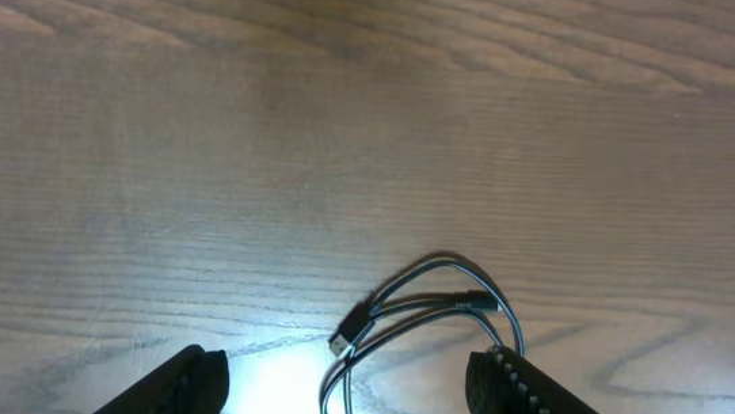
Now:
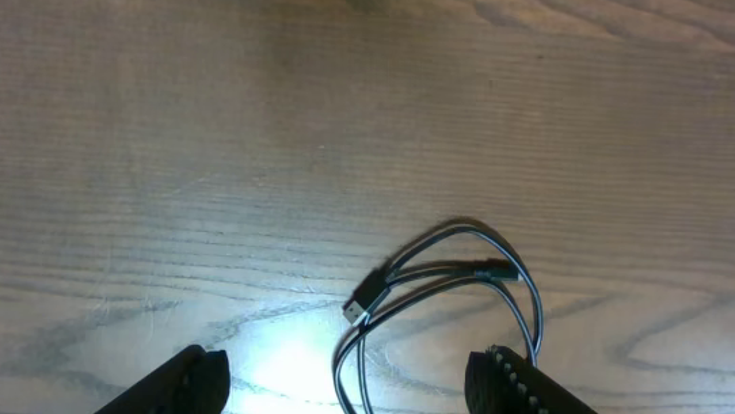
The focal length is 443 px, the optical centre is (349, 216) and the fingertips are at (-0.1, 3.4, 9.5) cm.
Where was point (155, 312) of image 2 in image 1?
[144, 349]
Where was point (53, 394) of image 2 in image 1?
out of view
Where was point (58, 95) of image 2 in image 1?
[54, 141]
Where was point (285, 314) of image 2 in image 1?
[272, 348]
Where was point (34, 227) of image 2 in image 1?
[27, 268]
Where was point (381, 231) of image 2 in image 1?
[365, 266]
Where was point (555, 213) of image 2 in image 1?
[531, 245]
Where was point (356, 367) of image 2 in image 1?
[343, 399]
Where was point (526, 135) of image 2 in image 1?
[502, 171]
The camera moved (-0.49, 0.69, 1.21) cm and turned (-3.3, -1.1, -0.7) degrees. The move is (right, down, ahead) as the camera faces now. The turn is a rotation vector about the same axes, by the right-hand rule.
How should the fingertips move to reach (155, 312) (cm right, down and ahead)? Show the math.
Match in image 1: (144, 349)
Lens distortion: small
Without the rotation = (144, 349) rotated by (3.3, 1.1, 0.7) degrees = (156, 318)
Shift in y = 318 - 312 = 6 px, too small to triangulate
Depth ≈ 26.8 cm
Right of the camera ≈ -11.9 cm
Down from the camera ≈ 5.9 cm
From the fingertips = (right, down, depth) - fingertips = (-11.9, 5.9, 26.8) - (-0.1, 3.4, 9.5) = (-11.8, 2.5, 17.3) cm
Between the fingers? no
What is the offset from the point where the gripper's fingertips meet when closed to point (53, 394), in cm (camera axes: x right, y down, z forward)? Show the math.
Match in image 1: out of view, so can't triangulate
Depth ≈ 26.4 cm
Right of the camera ≈ -17.9 cm
Down from the camera ≈ 10.8 cm
From the fingertips = (right, down, depth) - fingertips = (-17.9, 10.8, 26.4) - (-0.1, 3.4, 9.5) = (-17.8, 7.4, 16.9) cm
Between the fingers? no
